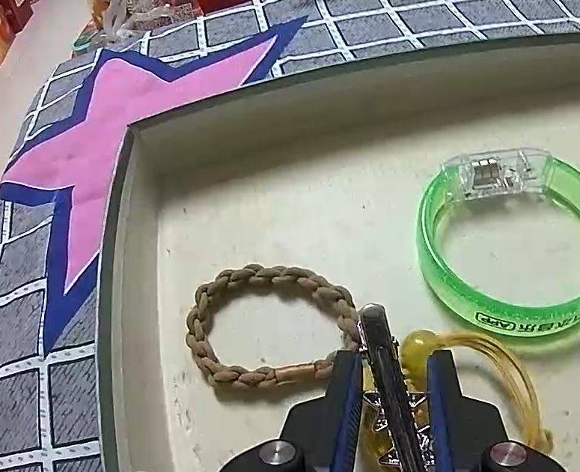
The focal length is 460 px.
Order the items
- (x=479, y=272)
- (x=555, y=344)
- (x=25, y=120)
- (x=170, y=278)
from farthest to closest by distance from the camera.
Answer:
(x=25, y=120) > (x=170, y=278) > (x=479, y=272) > (x=555, y=344)

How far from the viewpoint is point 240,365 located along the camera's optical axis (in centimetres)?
15.2

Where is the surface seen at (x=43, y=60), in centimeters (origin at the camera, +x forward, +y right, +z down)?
(175.9, -114.5, -76.2)

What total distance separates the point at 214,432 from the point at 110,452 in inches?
1.54

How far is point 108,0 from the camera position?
0.660 meters

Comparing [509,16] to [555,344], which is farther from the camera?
[509,16]

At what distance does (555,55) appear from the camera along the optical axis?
0.602 ft

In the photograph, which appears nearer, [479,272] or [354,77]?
[479,272]

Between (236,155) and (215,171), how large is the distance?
12mm

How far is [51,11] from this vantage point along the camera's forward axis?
220.2 centimetres

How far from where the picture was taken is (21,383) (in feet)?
0.547

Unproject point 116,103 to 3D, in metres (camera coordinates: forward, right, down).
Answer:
(0.270, -0.113, -0.082)

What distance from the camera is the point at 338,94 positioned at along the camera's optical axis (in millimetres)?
191

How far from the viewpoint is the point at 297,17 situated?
0.969 ft

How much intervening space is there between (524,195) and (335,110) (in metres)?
0.088

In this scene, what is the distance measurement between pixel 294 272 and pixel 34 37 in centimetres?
252.0

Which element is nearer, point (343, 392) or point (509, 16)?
point (343, 392)

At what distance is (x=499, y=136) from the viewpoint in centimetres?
18.9

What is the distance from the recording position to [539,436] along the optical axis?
0.108 metres

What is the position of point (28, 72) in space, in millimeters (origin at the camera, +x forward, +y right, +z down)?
(1729, -1204, -704)

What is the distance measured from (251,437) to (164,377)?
40 millimetres

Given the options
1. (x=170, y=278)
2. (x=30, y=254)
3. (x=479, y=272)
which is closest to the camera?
(x=479, y=272)

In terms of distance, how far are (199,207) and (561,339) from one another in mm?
152
